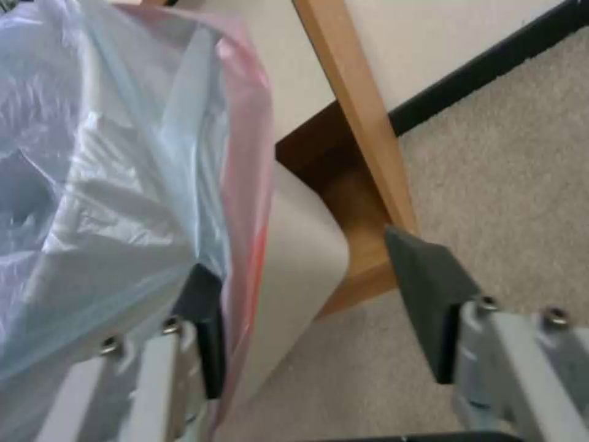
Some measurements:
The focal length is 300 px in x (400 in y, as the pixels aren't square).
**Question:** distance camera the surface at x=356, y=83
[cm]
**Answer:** 46.0cm

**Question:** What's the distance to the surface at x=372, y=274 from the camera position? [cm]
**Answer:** 48.6cm

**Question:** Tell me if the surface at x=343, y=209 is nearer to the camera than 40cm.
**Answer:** no

